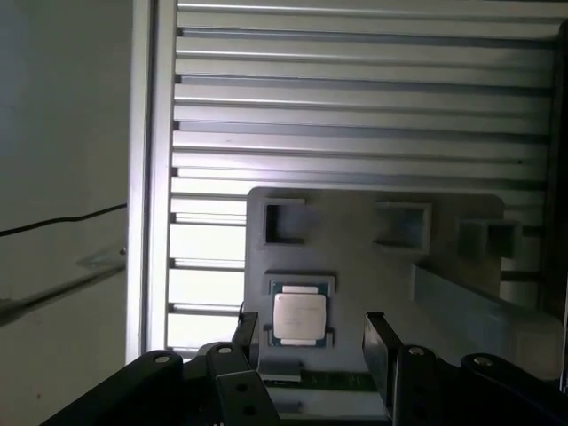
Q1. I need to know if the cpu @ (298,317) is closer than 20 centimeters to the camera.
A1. nope

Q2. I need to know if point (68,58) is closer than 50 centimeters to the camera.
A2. nope

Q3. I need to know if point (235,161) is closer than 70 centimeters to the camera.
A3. yep

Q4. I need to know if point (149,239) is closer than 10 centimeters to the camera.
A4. nope

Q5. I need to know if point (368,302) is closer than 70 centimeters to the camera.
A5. yep

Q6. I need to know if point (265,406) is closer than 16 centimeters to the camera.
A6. yep

